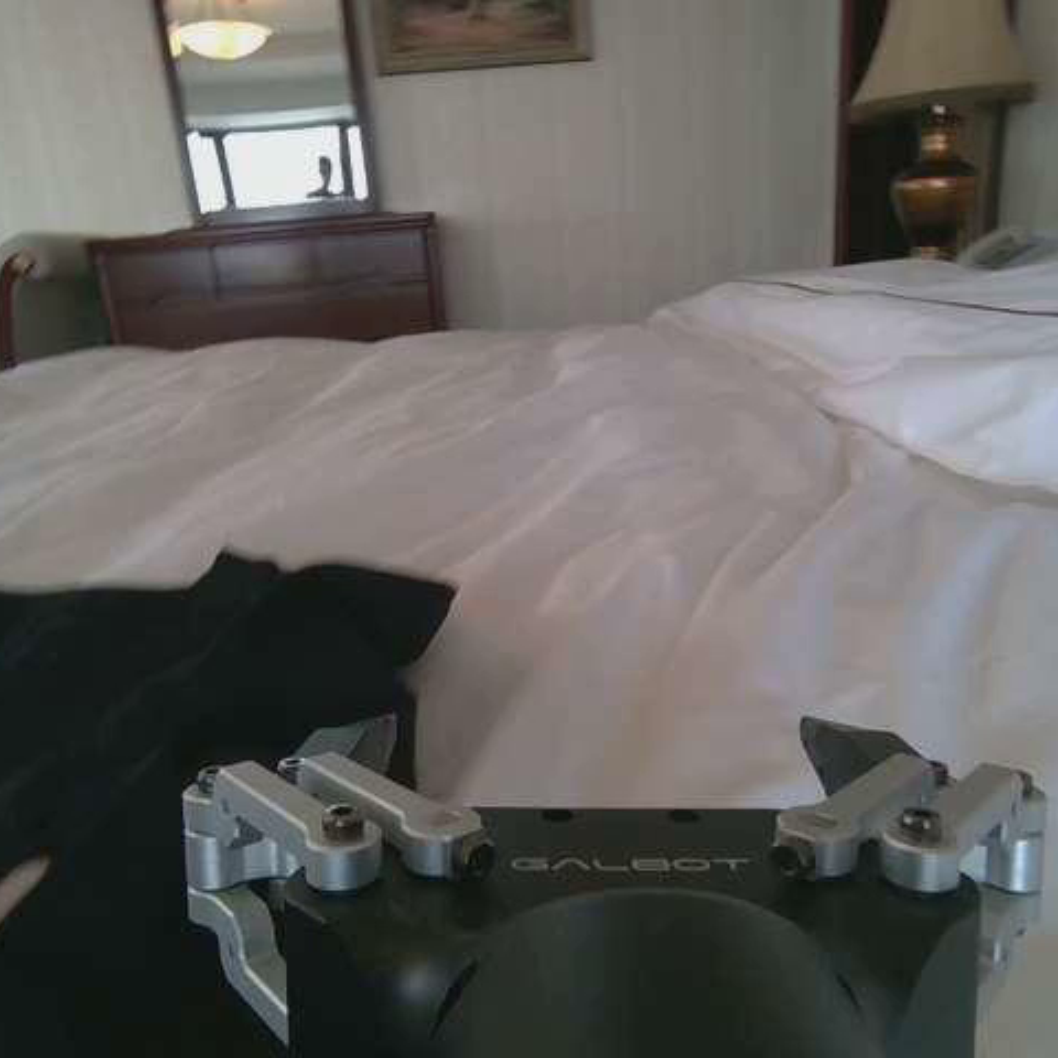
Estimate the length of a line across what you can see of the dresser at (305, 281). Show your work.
Physical size ≈ 114.5 cm
Edge pixels: (101, 298), (440, 271)
Size in the image = √((440 - 101)² + (298 - 271)²) = 340 px
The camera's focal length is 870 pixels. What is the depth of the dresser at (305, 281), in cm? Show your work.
Depth = focal length × physical size / size in the image = 870 × 114.5 / 340 = 293.0 cm
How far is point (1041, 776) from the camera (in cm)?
25.8
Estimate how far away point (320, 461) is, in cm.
64.6
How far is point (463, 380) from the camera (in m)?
0.983
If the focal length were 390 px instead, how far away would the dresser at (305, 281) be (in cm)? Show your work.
Depth = focal length × physical size / size in the image = 390 × 114.5 / 340 = 131.3 cm
